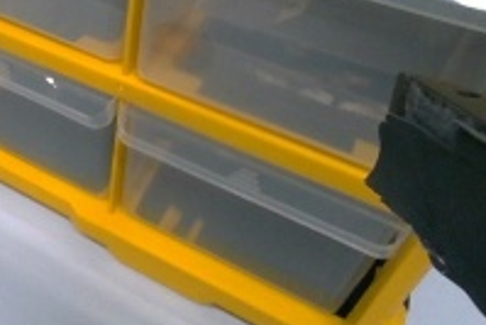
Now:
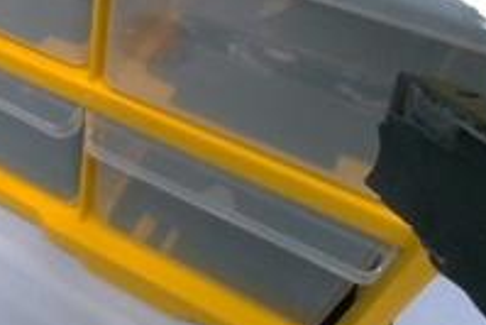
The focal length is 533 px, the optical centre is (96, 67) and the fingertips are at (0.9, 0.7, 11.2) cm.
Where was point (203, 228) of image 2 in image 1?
[229, 212]
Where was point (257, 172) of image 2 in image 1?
[280, 155]
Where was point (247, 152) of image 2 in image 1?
[270, 137]
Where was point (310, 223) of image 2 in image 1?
[330, 203]
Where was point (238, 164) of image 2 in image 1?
[261, 149]
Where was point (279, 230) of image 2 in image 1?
[301, 210]
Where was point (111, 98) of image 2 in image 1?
[143, 90]
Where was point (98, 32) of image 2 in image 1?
[132, 29]
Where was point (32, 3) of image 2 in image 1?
[69, 4]
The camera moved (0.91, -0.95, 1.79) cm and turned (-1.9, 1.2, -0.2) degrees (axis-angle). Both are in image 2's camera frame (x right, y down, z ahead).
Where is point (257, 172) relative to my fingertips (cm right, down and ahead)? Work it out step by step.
In image 1: (280, 155)
Lens distortion: small
Without the rotation = (280, 155) rotated by (1.9, -1.2, 0.2) degrees = (266, 137)
Parallax in y = 137 - 172 = -35 px
Pixels from centre = 137 - 67 = 70 px
Depth = (focal length * move down - pixels from centre * move ahead) / parallax = (533 * (-0.95) - 70 * 1.79) / (-35) = (-506.35 - 125.3) / (-35) = -631.65 / (-35) = 18.0 cm
Right of the camera = (x - centre x) * depth / focal length = (257 - 96) * 18.0 / 533 = 5.4 cm
Down from the camera = (y - centre y) * depth / focal length = (172 - 67) * 18.0 / 533 = 3.5 cm
From the fingertips = (right, down, depth) - fingertips = (5.4, 3.5, 18.0) - (0.9, 0.7, 11.2) = (4.5, 2.8, 6.8) cm
Between the fingers? no
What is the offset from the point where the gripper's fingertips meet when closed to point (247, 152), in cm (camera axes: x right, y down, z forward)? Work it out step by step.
In image 1: (270, 137)
Lens distortion: small
Without the rotation = (270, 137) rotated by (1.9, -1.2, 0.2) degrees = (257, 119)
Parallax in y = 119 - 152 = -33 px
Pixels from centre = 119 - 67 = 52 px
Depth = (focal length * move down - pixels from centre * move ahead) / parallax = (533 * (-0.95) - 52 * 1.79) / (-33) = (-506.35 - 93.08) / (-33) = -599.43 / (-33) = 18.2 cm
Right of the camera = (x - centre x) * depth / focal length = (247 - 96) * 18.2 / 533 = 5.2 cm
Down from the camera = (y - centre y) * depth / focal length = (152 - 67) * 18.2 / 533 = 2.9 cm
From the fingertips = (right, down, depth) - fingertips = (5.2, 2.9, 18.2) - (0.9, 0.7, 11.2) = (4.3, 2.2, 7.0) cm
Between the fingers? no
